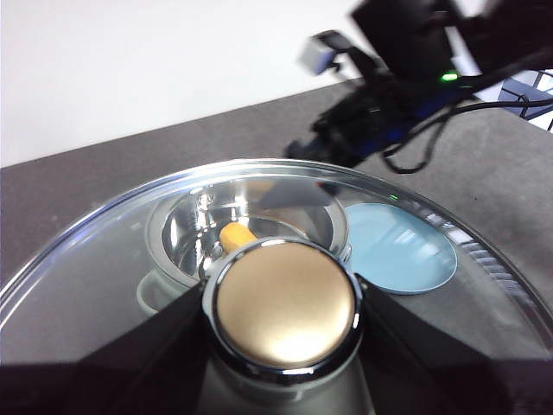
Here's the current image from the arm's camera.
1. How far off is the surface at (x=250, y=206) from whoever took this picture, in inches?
8.4 inches.
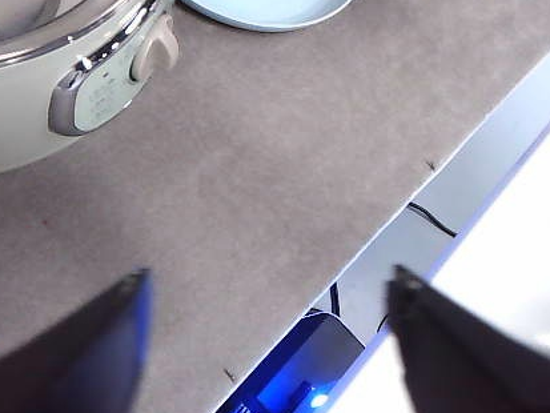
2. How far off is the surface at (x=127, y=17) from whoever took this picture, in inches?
10.7 inches.
